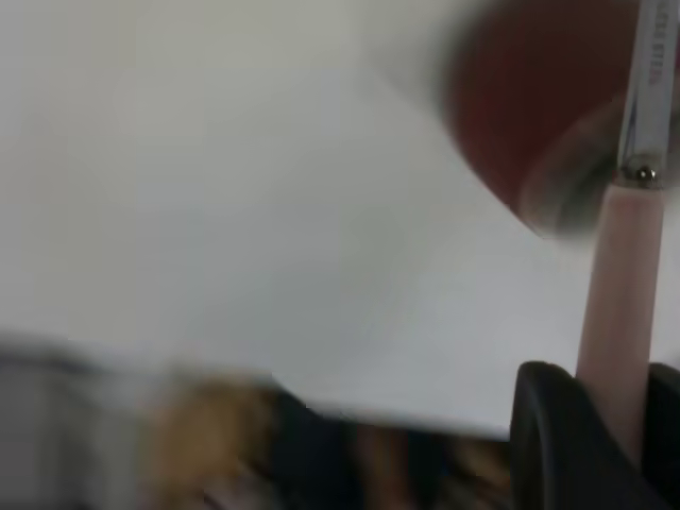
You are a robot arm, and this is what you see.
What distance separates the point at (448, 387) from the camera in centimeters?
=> about 61.3 cm
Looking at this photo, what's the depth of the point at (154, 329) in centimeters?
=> about 39.5 cm
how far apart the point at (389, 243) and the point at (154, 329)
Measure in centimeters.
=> about 15.2 cm
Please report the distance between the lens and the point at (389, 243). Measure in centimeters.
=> about 40.5 cm
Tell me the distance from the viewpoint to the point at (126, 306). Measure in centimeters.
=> about 37.0 cm
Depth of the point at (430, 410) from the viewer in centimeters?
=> about 65.0 cm
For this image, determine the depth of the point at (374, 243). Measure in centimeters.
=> about 40.0 cm
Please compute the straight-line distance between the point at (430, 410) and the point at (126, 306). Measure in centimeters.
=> about 37.0 cm
